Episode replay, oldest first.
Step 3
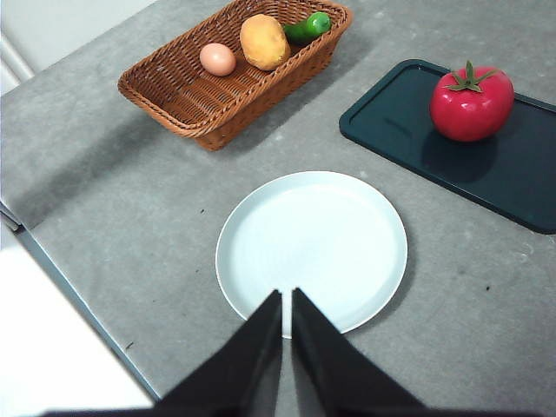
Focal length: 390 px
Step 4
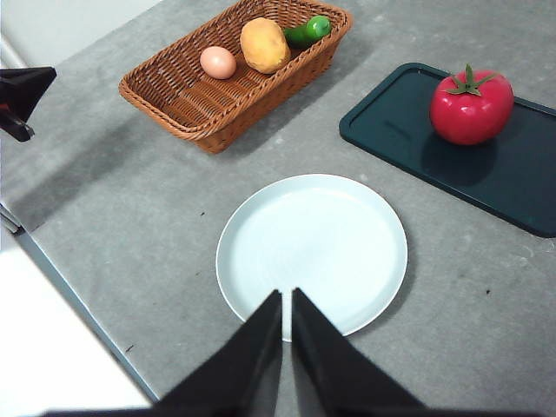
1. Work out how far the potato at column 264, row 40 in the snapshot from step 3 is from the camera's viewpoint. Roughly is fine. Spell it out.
Fifty-two centimetres
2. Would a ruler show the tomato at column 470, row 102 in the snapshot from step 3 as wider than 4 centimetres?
Yes
